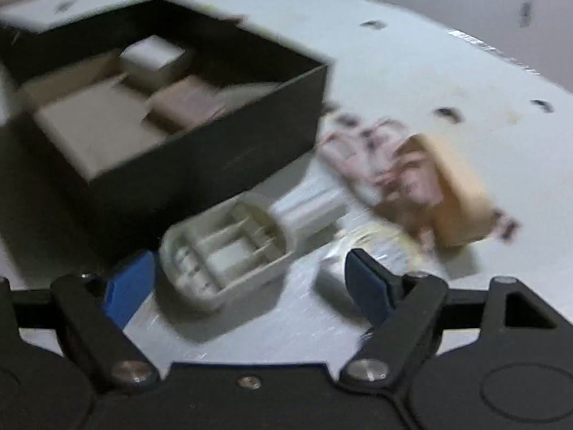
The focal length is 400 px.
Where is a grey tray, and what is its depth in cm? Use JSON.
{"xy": [228, 258], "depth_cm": 19.6}
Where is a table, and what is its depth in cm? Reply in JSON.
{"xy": [514, 82], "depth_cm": 43.6}
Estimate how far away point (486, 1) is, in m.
1.06
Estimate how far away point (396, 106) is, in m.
0.36
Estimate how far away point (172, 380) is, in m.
0.05
